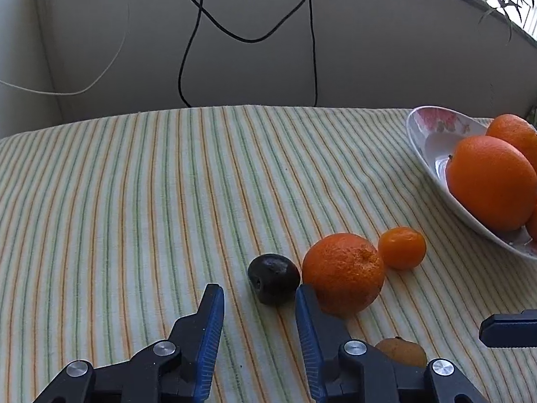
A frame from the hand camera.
If the dark plum is going to bump into the small tangerine @ (401, 247) by moving sideways, it has to move which way in the picture, left or right?
Answer:
Right
Is the small tangerine @ (401, 247)'s pixel x-coordinate greater than half the image width?
Answer:
Yes
